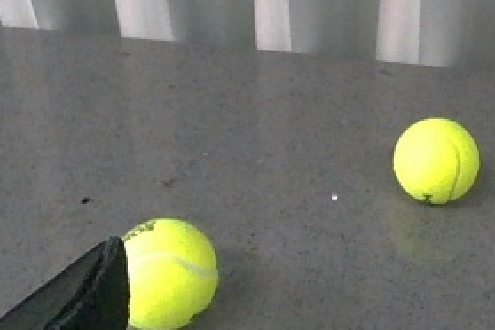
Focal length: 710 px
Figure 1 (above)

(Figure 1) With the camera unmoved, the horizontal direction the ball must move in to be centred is left.
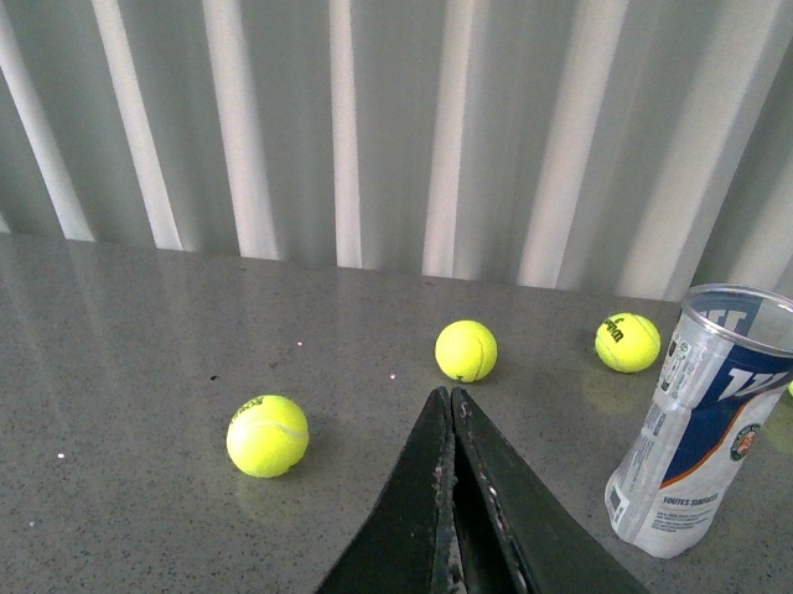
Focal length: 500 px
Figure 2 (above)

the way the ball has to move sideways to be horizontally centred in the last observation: right.
